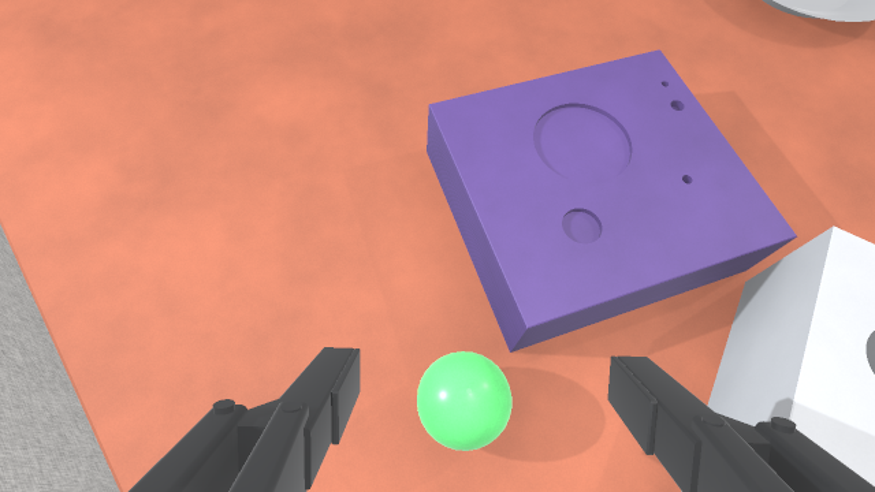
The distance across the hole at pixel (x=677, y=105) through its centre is 8 mm.
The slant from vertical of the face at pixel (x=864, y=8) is 60 degrees.
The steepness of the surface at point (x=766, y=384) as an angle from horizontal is 90 degrees.
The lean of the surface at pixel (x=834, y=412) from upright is 90 degrees.
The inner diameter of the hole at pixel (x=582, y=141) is 53 mm.
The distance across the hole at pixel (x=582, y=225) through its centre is 20 mm.
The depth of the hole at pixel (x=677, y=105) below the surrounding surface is 5 mm.
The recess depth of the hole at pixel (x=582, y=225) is 3 mm.
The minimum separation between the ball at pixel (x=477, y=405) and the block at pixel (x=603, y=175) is 17 mm.
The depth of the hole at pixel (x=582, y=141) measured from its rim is 3 mm.
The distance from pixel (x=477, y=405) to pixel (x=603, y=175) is 136 mm.
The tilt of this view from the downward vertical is 26 degrees.
